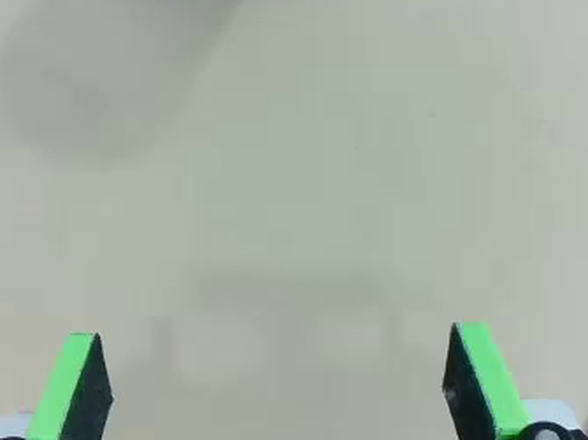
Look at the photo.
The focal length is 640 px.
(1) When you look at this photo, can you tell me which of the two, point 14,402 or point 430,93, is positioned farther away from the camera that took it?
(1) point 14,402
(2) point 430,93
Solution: (2) point 430,93
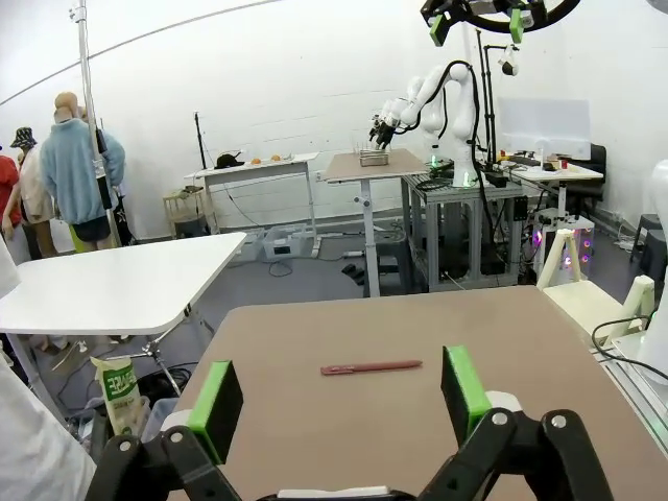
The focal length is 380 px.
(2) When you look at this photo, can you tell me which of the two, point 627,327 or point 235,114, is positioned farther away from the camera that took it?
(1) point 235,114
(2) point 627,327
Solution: (1) point 235,114
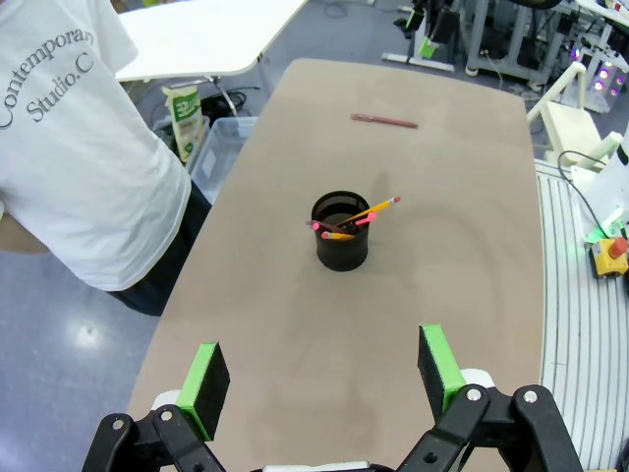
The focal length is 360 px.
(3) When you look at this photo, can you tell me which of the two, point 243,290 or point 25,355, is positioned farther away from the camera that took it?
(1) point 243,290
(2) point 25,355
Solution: (2) point 25,355
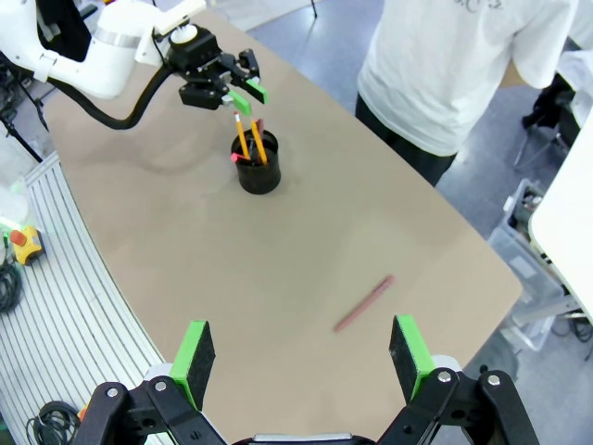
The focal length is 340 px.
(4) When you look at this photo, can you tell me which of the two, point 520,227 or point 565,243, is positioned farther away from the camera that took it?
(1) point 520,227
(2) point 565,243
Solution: (1) point 520,227
